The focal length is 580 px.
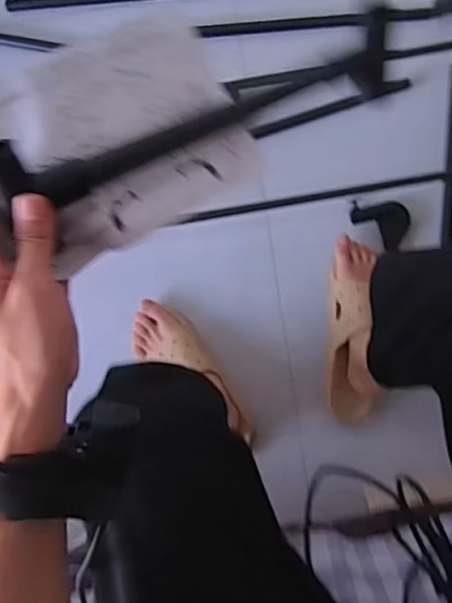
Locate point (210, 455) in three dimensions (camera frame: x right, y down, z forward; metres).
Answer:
(-0.011, 0.116, 0.463)

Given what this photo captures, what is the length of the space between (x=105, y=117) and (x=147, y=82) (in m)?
0.04

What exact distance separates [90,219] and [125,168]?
41mm

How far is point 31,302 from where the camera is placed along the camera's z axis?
334mm

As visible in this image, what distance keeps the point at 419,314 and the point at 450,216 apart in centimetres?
37.9

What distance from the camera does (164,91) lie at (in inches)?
15.71

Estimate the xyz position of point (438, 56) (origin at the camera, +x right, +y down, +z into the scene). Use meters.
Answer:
(0.369, -0.424, 0.943)

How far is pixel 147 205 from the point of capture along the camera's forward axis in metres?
0.39

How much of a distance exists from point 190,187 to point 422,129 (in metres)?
0.69

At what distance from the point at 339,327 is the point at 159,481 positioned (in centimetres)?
56.2

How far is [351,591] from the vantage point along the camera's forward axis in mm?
558

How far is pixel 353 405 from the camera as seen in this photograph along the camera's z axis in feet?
3.12

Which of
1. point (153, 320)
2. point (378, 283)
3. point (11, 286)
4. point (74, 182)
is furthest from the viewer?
point (153, 320)

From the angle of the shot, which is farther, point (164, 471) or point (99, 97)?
point (164, 471)

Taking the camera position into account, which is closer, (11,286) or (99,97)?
(11,286)

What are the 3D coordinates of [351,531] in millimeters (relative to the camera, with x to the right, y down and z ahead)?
(131, 235, 623)

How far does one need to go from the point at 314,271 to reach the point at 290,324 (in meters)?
0.10

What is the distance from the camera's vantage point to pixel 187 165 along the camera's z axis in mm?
397

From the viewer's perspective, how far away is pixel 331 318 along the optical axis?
3.119 ft

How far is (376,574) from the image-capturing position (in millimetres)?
586

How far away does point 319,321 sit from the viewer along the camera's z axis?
998mm

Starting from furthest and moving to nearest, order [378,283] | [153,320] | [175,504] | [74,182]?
[153,320] > [378,283] > [175,504] > [74,182]
